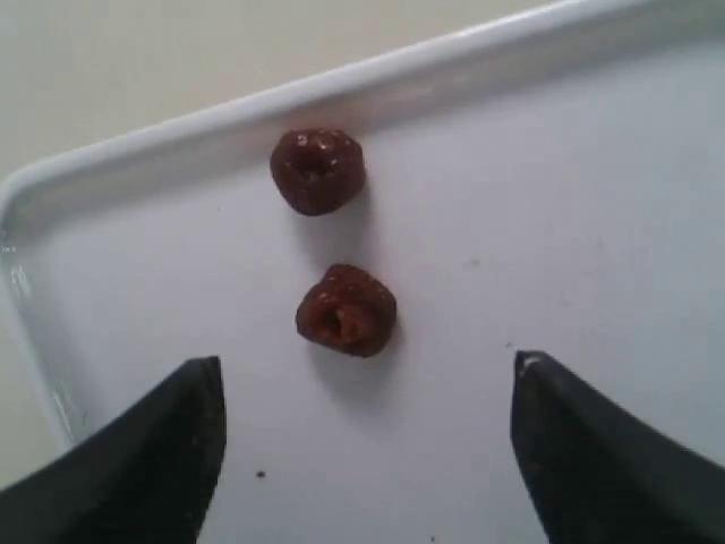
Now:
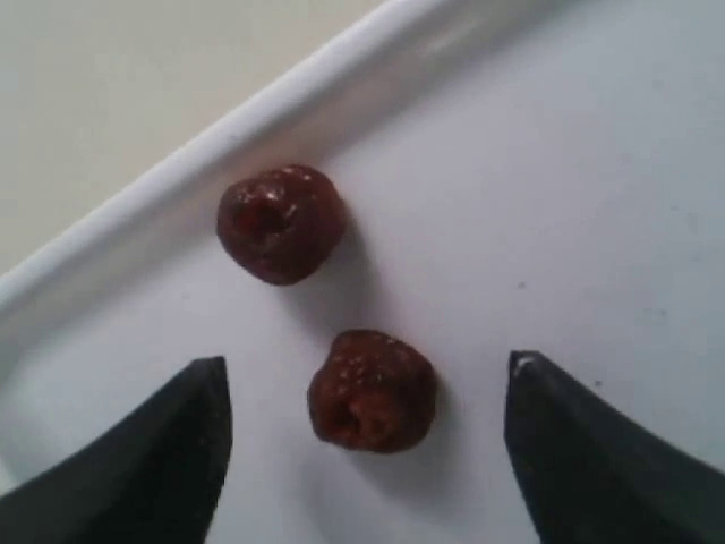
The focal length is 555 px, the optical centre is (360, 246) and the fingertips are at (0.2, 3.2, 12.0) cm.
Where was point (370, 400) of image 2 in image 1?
[353, 310]
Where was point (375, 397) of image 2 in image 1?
[357, 309]
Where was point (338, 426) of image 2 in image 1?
[321, 325]
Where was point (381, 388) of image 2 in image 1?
[362, 304]
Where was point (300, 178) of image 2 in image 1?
[343, 141]
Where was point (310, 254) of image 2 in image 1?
[338, 197]
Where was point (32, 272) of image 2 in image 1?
[107, 152]
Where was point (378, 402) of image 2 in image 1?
[358, 314]
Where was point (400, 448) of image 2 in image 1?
[361, 353]
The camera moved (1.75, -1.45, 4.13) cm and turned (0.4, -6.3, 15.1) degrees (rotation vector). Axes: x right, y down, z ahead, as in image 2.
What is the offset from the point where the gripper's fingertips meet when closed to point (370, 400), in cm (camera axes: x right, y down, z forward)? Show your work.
Same point in image 1: (353, 310)
Lens distortion: small
With the camera's turn undone = (353, 310) rotated by (-0.4, 6.3, -15.1) degrees = (431, 306)
Shift in y = 306 − 400 = -94 px
Pixels from centre = 306 − 246 = 60 px
Depth = (focal length × move down − pixels from centre × move ahead) ÷ shift = (555 × (-1.45) − 60 × 4.13) ÷ (-94) = (-804.75 − 247.8) ÷ (-94) = -1052.55 ÷ (-94) = 11.2 cm
Right of the camera = (x − centre x) × depth ÷ focal length = (370 − 360) × 11.2 ÷ 555 = 0.2 cm
Down from the camera = (y − centre y) × depth ÷ focal length = (400 − 246) × 11.2 ÷ 555 = 3.1 cm
From the fingertips = (right, down, depth) − fingertips = (0.2, 3.1, 11.2) − (0.2, 3.2, 12.0) = (0.0, -0.1, -0.8) cm
Would the fingertips close on that exact spot? yes
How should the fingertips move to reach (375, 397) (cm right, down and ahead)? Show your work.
Same point in image 1: (357, 309)
Lens distortion: small
With the camera's turn undone = (357, 309) rotated by (-0.4, 6.3, -15.1) degrees = (435, 304)
Shift in y = 304 − 397 = -93 px
Pixels from centre = 304 − 246 = 58 px
Depth = (focal length × move down − pixels from centre × move ahead) ÷ shift = (555 × (-1.45) − 58 × 4.13) ÷ (-93) = (-804.75 − 239.54) ÷ (-93) = -1044.29 ÷ (-93) = 11.2 cm
Right of the camera = (x − centre x) × depth ÷ focal length = (375 − 360) × 11.2 ÷ 555 = 0.3 cm
Down from the camera = (y − centre y) × depth ÷ focal length = (397 − 246) × 11.2 ÷ 555 = 3.0 cm
From the fingertips = (right, down, depth) − fingertips = (0.3, 3.0, 11.2) − (0.2, 3.2, 12.0) = (0.1, -0.2, -0.8) cm
Would the fingertips close on that exact spot? yes
